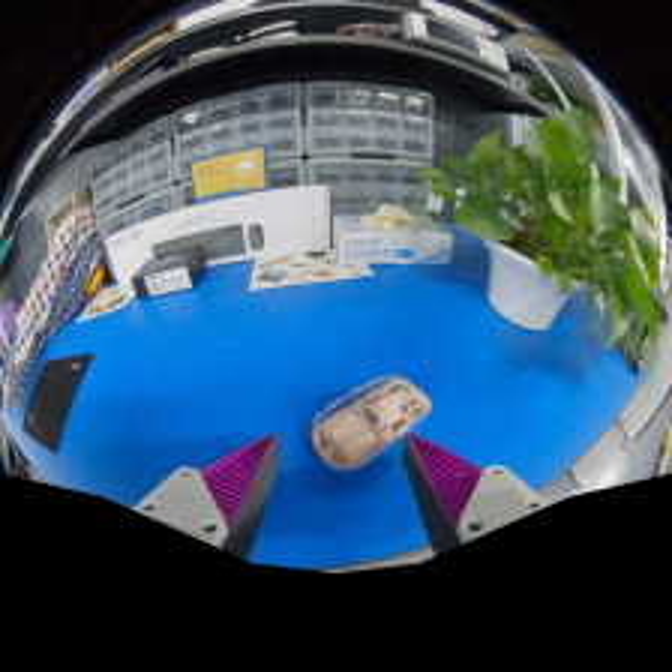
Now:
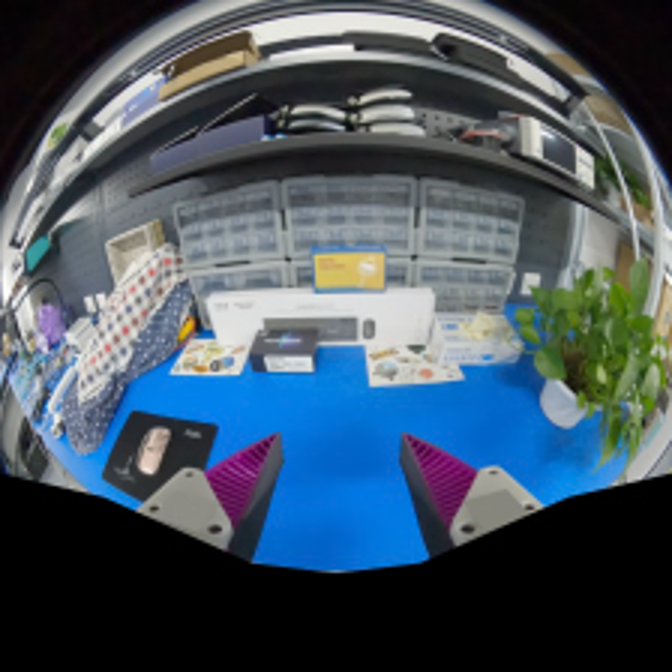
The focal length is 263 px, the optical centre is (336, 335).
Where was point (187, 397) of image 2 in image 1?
[82, 336]
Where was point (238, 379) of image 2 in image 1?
[125, 310]
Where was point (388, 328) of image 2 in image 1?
[278, 233]
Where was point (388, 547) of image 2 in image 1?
hidden
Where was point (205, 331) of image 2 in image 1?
[113, 280]
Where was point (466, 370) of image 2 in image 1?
[378, 268]
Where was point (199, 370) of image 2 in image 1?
[97, 311]
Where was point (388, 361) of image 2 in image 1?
[278, 267]
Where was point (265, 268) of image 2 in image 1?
[157, 197]
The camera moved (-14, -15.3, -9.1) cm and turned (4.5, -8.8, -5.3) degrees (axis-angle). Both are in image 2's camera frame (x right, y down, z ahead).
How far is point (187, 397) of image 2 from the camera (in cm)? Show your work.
In image 1: (82, 336)
Lens distortion: too large to triangulate
Depth: about 50.9 cm
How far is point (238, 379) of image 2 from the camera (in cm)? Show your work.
In image 1: (125, 310)
Lens distortion: too large to triangulate
Depth: about 55.6 cm
